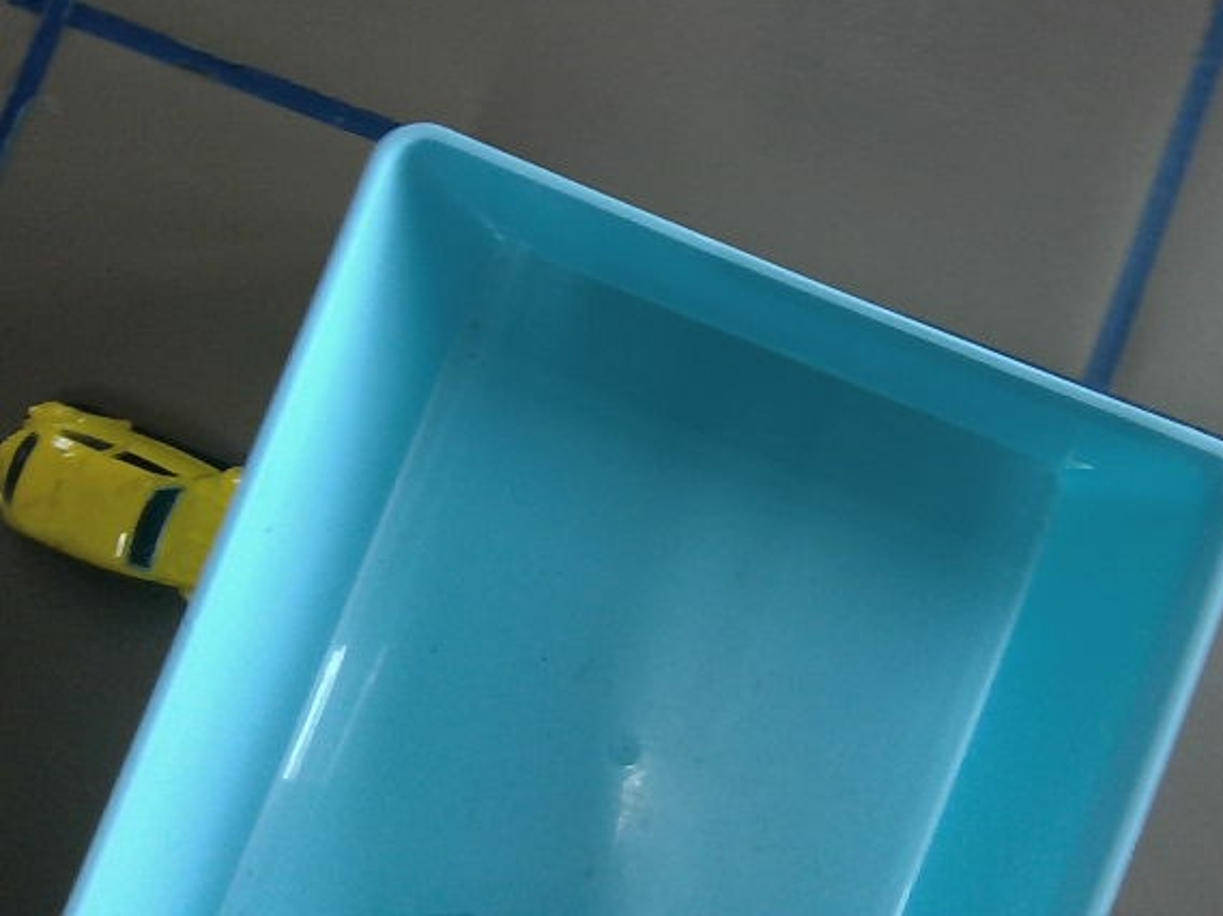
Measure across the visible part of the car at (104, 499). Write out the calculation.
Physical span ≈ 4.9 cm
Opposite edges: (80, 557), (134, 428)
Apparent span = √((134 − 80)² + (557 − 428)²) = 140 px
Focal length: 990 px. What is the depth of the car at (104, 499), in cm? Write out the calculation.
Distance from the camera = focal length × physical span ÷ apparent span = 990 × 4.9 ÷ 140 = 34.6 cm
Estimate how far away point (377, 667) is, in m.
0.36
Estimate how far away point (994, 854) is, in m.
0.32
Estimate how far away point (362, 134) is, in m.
0.37
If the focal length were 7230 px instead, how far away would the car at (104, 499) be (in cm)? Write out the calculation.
Distance from the camera = focal length × physical span ÷ apparent span = 7230 × 4.9 ÷ 140 = 253.1 cm
